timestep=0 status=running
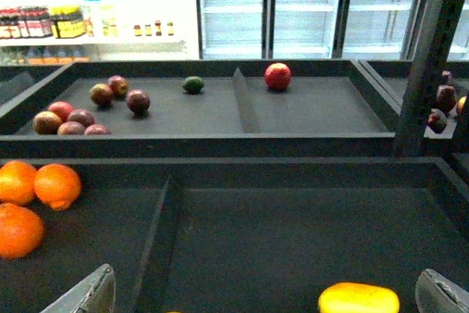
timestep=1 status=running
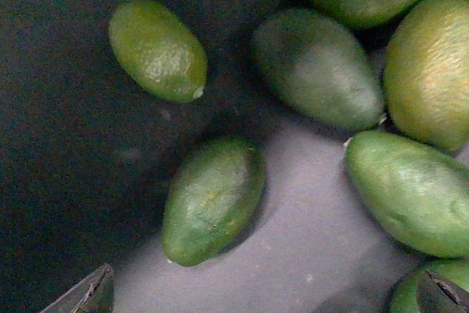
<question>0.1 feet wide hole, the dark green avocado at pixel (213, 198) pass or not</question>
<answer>no</answer>
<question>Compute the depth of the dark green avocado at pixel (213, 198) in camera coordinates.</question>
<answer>~0.7 feet</answer>
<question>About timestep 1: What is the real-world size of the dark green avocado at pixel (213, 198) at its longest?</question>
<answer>~0.3 feet</answer>
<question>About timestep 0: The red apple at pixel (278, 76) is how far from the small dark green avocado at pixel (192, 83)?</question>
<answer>~1.1 feet</answer>
